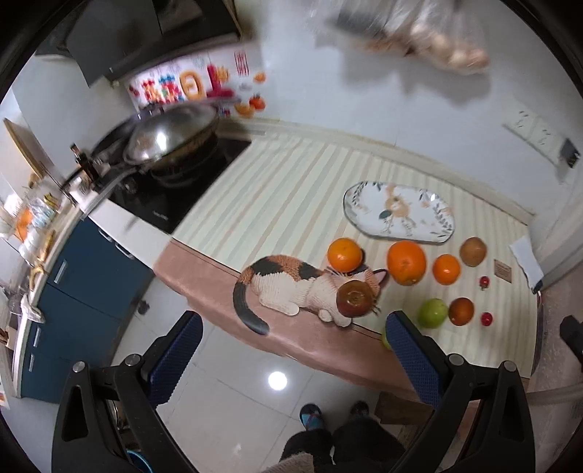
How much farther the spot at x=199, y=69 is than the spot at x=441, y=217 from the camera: 8.4 cm.
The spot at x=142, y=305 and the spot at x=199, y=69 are 138.8 cm apart.
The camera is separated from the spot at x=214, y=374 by 99.9 cm.
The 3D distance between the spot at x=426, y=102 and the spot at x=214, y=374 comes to 141.3 cm.
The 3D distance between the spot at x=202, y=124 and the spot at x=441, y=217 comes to 65.0 cm.
